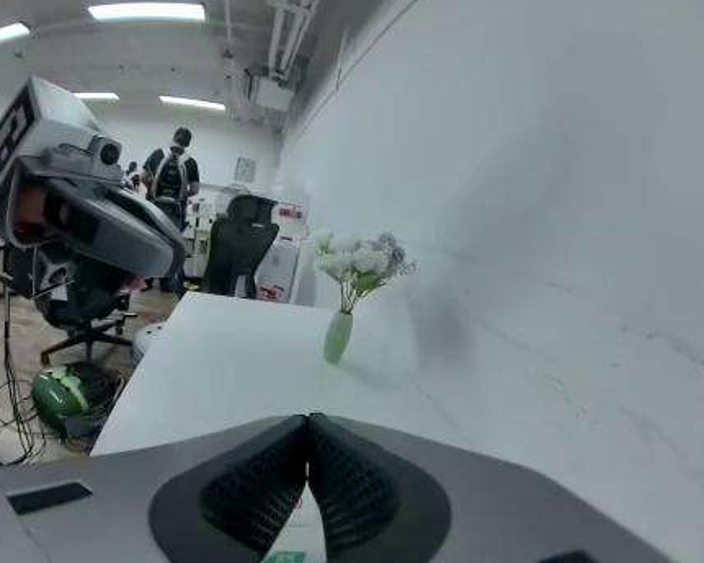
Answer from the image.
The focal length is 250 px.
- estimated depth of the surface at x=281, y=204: 1918 mm.
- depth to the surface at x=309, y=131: 2535 mm.
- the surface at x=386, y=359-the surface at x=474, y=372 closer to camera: The surface at x=474, y=372.
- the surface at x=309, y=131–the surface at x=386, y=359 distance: 2713 mm.
